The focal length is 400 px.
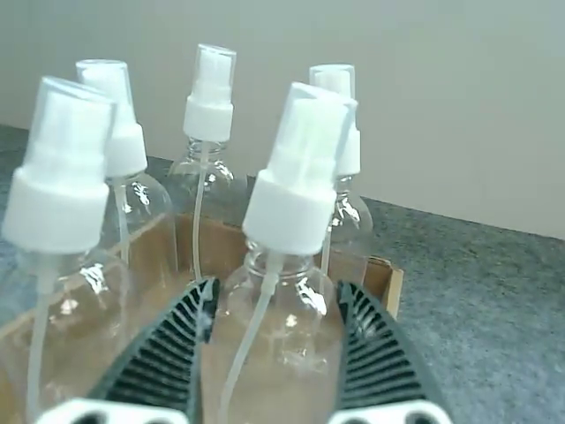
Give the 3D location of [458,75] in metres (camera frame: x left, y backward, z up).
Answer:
(-0.134, -0.321, 0.110)

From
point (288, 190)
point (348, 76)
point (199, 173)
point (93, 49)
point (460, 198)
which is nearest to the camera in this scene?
point (288, 190)

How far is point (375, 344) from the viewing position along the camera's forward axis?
0.309 ft

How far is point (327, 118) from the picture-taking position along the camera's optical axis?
0.092 meters

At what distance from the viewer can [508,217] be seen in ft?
1.164

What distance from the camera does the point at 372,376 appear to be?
8.6cm

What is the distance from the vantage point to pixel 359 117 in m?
0.362

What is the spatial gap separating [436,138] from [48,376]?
0.323 metres

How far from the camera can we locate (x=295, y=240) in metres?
0.100

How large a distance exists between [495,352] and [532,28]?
232mm

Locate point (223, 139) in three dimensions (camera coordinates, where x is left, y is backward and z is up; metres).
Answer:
(0.033, -0.194, 0.036)

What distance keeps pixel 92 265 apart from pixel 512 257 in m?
0.309

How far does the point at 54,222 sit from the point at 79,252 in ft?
0.036

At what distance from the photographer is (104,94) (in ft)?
0.480

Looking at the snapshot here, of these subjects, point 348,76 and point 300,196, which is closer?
point 300,196

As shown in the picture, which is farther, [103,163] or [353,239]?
[353,239]

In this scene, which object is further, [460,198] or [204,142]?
[460,198]

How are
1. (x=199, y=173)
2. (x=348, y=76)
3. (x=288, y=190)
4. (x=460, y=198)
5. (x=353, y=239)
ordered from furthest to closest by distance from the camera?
1. (x=460, y=198)
2. (x=199, y=173)
3. (x=353, y=239)
4. (x=348, y=76)
5. (x=288, y=190)

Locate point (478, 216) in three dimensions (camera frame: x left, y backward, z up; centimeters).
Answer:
(-17.0, -36.3, -0.4)

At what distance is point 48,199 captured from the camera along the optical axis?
0.330ft

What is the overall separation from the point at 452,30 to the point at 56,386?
33.3 centimetres

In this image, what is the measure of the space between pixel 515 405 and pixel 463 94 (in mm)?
233

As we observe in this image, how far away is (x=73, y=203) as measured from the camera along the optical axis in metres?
0.102
